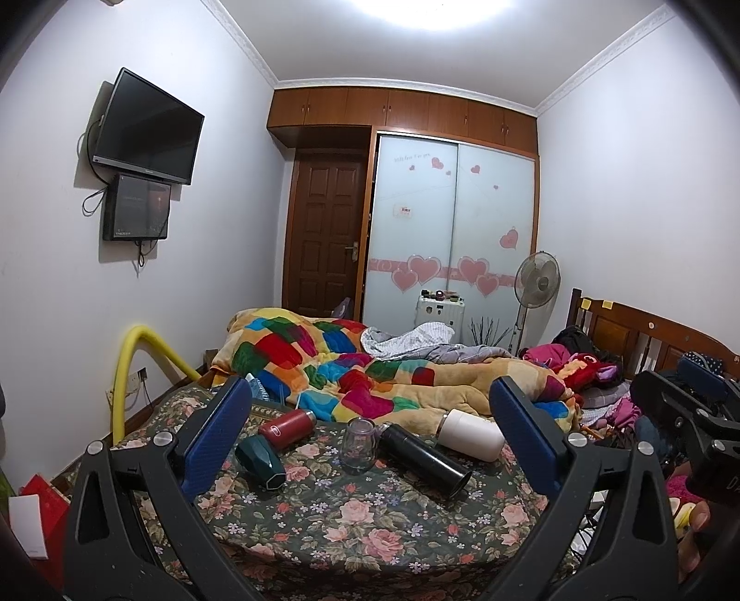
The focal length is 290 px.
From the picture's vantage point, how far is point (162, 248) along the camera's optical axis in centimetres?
124.0

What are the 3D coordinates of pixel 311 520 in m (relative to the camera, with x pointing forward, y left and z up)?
(0.341, 0.094, -0.353)

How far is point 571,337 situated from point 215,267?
2406 millimetres

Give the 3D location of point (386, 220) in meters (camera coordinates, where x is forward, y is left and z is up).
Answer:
(2.369, -0.134, 0.661)

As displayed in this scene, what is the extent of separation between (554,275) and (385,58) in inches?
86.01

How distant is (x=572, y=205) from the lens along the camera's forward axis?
1.67 m

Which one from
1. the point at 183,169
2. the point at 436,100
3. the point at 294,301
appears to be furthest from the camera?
the point at 294,301

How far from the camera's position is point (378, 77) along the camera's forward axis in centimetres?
203.4

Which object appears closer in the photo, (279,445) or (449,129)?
(279,445)

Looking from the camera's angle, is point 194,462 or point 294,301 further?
point 294,301

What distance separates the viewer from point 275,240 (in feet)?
9.86

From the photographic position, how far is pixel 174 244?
4.437ft

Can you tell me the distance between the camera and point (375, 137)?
7.248 ft

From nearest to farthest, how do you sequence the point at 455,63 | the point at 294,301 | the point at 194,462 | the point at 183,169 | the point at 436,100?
1. the point at 194,462
2. the point at 183,169
3. the point at 455,63
4. the point at 436,100
5. the point at 294,301

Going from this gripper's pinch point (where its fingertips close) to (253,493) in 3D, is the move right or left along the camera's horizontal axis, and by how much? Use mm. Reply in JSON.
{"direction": "left", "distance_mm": 202}

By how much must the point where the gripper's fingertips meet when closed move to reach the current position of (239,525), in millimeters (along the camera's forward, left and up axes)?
(170, 205, -320)

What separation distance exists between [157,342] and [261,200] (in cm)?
175.1

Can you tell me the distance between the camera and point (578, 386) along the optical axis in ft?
3.11

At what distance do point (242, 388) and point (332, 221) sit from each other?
3.01 metres

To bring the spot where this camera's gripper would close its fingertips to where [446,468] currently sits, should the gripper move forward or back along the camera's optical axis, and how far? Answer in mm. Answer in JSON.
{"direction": "forward", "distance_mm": 281}

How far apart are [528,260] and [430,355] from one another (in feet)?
4.11

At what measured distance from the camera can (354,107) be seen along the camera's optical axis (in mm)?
2171

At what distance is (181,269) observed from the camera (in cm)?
144.5

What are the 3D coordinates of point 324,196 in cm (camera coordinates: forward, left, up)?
(293.4, 49.8, 110.9)

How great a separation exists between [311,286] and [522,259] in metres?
2.19

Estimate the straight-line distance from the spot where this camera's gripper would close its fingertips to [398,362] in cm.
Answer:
99.4

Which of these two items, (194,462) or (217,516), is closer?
(194,462)
